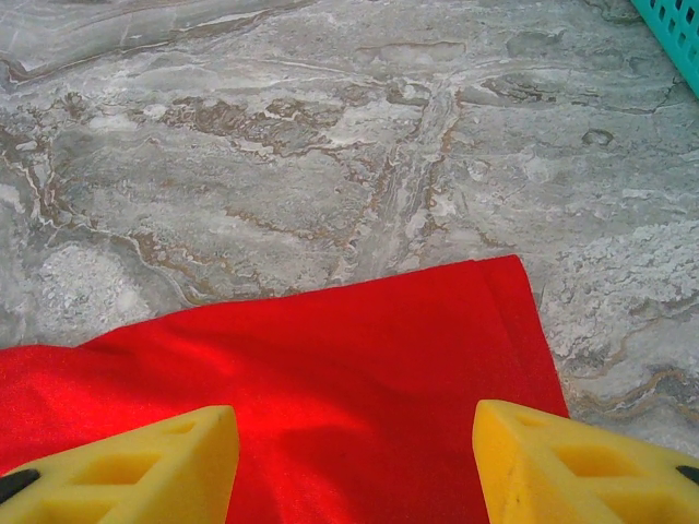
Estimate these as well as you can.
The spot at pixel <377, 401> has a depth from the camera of seventeen centimetres.
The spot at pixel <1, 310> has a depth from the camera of twenty-three centimetres.
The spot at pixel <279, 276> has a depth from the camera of twenty-one centimetres.
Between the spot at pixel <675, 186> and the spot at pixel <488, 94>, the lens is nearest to the spot at pixel <675, 186>.
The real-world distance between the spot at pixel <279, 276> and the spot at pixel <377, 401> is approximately eight centimetres.
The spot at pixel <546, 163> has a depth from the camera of twenty-one centimetres.
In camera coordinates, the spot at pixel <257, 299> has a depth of nineteen centimetres.
